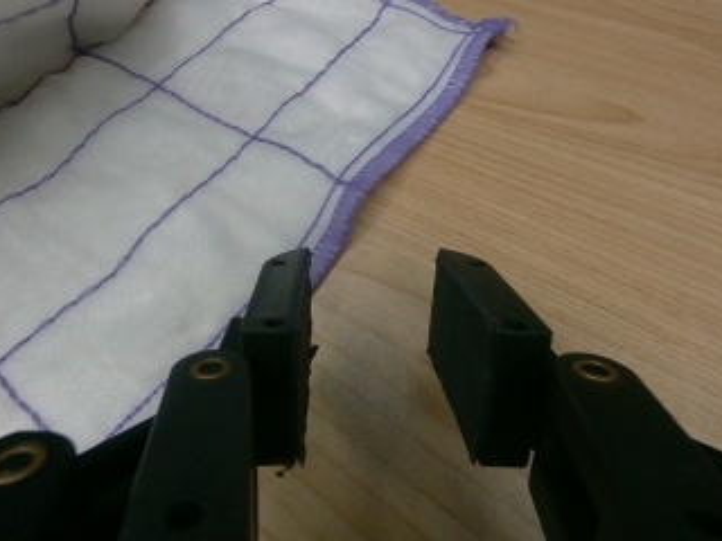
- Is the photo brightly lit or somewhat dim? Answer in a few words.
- Somewhat dim
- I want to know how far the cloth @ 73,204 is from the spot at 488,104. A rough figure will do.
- Around 135 millimetres.
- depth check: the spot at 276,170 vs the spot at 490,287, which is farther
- Probably the spot at 276,170.
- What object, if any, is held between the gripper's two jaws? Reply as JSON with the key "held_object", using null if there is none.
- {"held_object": null}
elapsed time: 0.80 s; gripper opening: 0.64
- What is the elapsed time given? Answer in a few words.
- 0.80 s
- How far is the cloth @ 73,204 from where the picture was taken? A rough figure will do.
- Estimated at 136 millimetres.
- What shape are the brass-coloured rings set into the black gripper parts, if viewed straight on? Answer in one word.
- Circular
